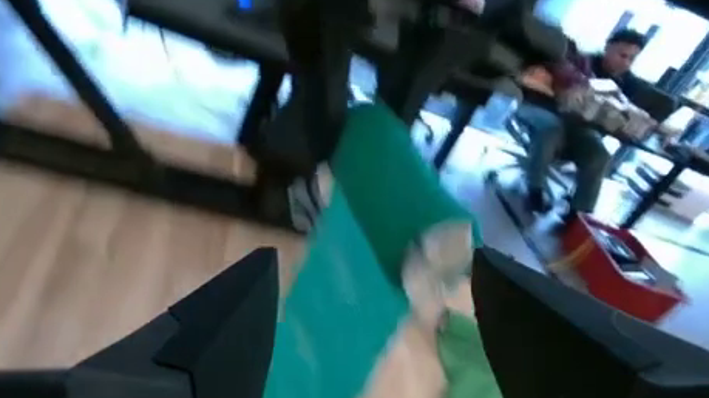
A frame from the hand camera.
The surface at x=521, y=114 is at a depth of 3.34 m.
The range from the camera to the surface at x=677, y=264 is 3.33 m.
The Euclidean distance from the surface at x=677, y=264 to the surface at x=521, y=114 measures 1.39 m.
Along the camera's viewing axis, the surface at x=20, y=241 is 0.48 m out.
From the camera's viewpoint, the farther of the surface at x=505, y=142 and the surface at x=637, y=256 is the surface at x=505, y=142.
